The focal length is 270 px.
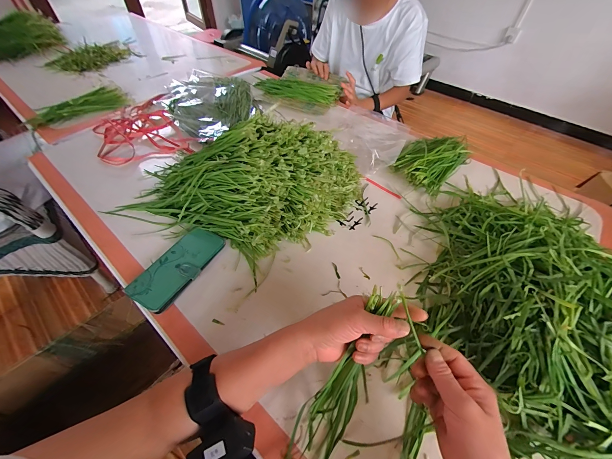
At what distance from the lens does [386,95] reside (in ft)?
3.29

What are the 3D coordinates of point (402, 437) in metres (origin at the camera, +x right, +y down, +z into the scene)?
(0.115, 0.248, 0.317)

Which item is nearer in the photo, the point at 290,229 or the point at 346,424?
the point at 346,424

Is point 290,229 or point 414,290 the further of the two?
point 290,229

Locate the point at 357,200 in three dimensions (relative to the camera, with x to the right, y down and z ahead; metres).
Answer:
(0.111, -0.062, 0.575)

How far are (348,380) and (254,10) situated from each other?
6.106 feet

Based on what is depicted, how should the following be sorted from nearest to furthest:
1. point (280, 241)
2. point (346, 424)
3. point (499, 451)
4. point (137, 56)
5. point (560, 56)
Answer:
point (499, 451), point (346, 424), point (280, 241), point (137, 56), point (560, 56)

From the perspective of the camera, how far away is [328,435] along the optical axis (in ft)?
1.05

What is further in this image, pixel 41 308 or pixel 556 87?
pixel 556 87

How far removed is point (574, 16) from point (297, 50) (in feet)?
6.42

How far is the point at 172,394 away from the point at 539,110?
291.7 centimetres

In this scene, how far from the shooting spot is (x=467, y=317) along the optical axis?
38.8 cm

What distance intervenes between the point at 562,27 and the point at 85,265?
10.218 ft

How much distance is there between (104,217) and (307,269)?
1.372 ft

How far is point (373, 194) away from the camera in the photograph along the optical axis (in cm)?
59.2

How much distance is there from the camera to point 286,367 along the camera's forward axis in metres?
0.30

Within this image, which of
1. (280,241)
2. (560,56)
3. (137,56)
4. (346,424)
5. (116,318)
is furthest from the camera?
(560,56)

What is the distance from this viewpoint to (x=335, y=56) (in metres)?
1.05

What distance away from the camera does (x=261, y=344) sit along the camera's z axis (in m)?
0.31

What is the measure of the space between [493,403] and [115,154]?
0.82 meters

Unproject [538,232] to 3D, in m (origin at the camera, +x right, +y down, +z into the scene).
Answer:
(0.388, 0.005, 0.444)

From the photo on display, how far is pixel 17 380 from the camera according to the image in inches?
28.77

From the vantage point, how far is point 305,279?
456 millimetres
